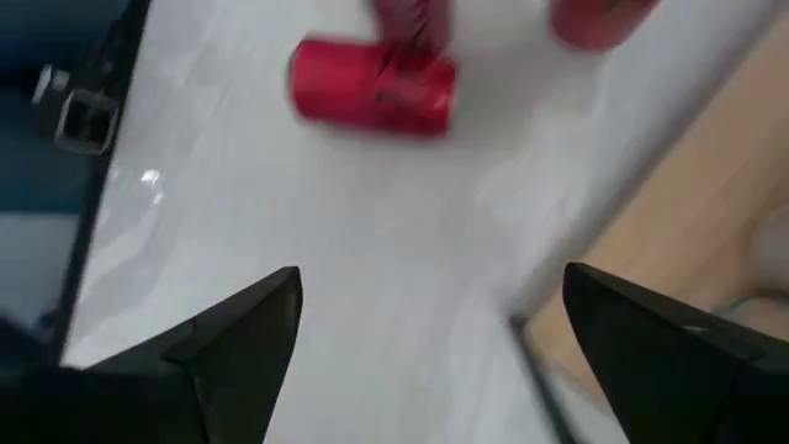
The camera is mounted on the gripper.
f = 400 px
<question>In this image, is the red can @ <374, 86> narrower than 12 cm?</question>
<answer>yes</answer>
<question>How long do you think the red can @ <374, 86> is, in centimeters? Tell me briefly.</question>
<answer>Measured end to end, the red can @ <374, 86> is approximately 11.6 cm.</answer>
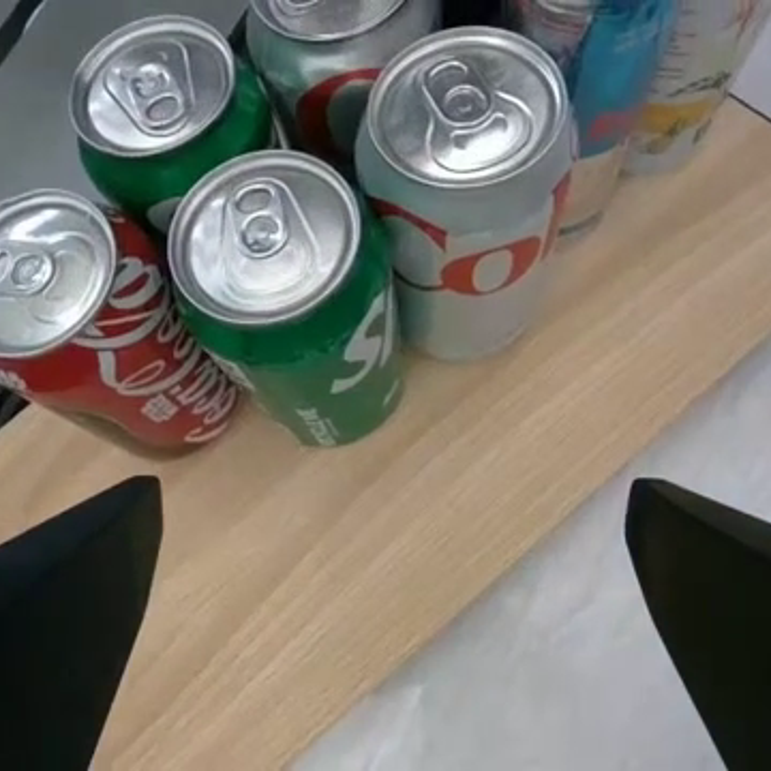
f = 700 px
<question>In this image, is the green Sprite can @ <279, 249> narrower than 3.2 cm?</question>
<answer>no</answer>
